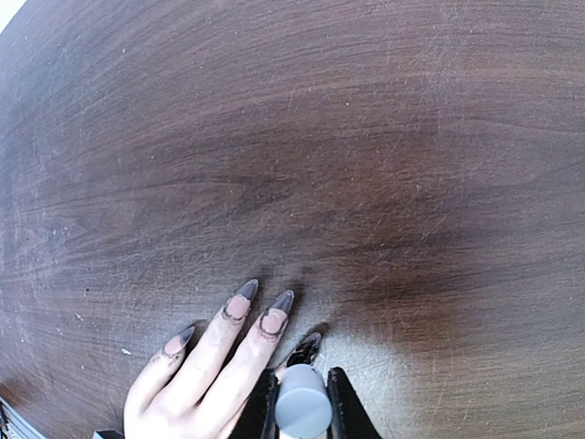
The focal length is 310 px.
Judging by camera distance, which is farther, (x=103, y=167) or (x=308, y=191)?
(x=103, y=167)

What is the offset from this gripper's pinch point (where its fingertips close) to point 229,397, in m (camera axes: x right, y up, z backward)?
(-0.034, -0.032, -0.038)

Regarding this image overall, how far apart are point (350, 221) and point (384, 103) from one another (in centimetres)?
5.7

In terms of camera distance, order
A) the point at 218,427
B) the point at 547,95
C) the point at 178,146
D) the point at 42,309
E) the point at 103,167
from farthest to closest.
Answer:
the point at 42,309 → the point at 103,167 → the point at 178,146 → the point at 218,427 → the point at 547,95

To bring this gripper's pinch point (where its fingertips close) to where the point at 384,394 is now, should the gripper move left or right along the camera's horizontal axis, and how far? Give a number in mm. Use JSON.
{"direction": "right", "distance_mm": 41}

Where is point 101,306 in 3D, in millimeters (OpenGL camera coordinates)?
(-142, -65, -189)

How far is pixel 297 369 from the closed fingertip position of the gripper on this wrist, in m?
0.013

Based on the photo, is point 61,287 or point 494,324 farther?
point 61,287

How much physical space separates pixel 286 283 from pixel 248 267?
2.1cm

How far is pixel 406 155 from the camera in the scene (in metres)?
0.130

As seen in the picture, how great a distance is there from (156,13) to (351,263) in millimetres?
221

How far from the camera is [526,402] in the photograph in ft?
0.351

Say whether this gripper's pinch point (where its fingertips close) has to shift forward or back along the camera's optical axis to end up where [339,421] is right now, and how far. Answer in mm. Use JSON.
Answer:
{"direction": "back", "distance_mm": 33}

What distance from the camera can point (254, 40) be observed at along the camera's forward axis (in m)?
0.154

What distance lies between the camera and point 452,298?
0.123 metres

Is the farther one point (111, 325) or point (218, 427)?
point (111, 325)

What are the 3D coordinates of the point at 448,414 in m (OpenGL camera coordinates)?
(0.075, -0.098, -0.120)

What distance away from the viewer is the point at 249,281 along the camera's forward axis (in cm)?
14.1

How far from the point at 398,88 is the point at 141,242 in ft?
0.554

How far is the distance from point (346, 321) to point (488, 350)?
7.1cm

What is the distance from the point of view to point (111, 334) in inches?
7.35

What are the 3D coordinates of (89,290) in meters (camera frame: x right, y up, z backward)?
(-0.157, -0.055, -0.194)

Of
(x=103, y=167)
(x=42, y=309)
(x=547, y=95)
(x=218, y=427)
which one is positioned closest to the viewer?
(x=547, y=95)

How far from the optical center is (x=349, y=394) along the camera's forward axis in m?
0.068

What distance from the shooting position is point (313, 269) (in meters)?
0.142

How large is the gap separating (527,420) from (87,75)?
38.8 cm

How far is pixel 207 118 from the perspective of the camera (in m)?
0.162
